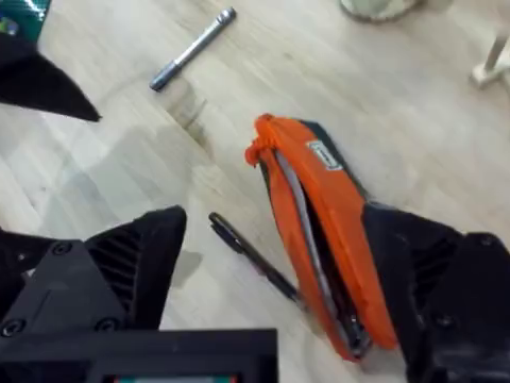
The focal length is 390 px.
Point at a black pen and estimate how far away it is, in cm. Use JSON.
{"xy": [250, 255], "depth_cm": 41.1}
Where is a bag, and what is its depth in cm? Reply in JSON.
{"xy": [315, 230], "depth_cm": 30.3}
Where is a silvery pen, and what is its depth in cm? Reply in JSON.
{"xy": [192, 50], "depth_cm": 48.5}
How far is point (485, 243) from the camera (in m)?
0.136
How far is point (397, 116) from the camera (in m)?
0.390
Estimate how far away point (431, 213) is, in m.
0.364
